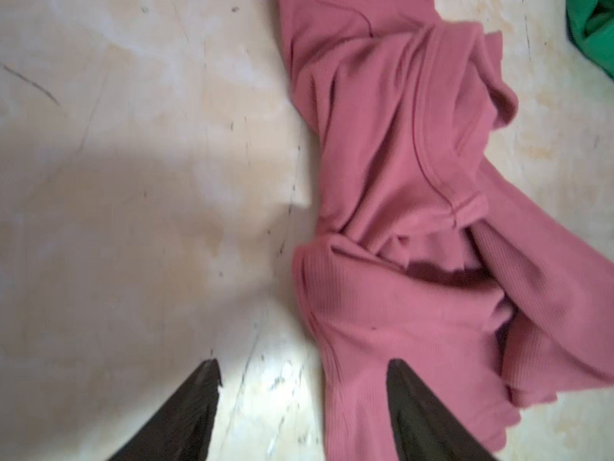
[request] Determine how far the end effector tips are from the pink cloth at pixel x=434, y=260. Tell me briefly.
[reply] 11.6 centimetres from the fingertips.
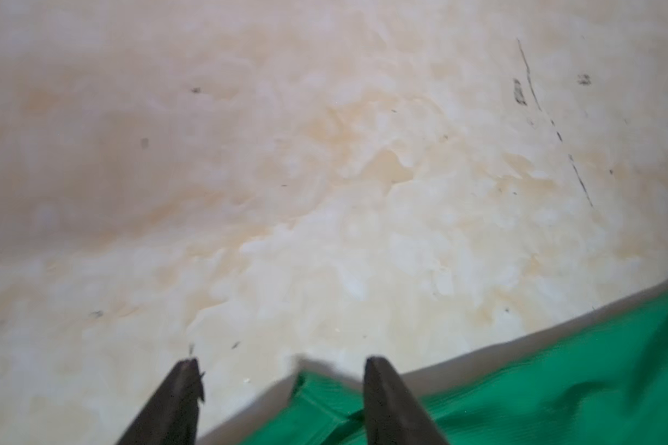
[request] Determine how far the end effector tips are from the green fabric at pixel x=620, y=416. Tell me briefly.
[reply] 28.5 centimetres from the fingertips.
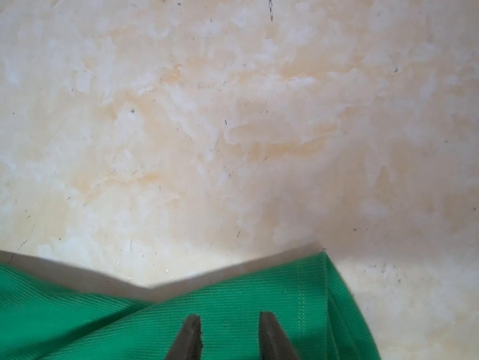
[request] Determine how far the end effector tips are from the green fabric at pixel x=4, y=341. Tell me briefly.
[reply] 17.7 centimetres from the fingertips.
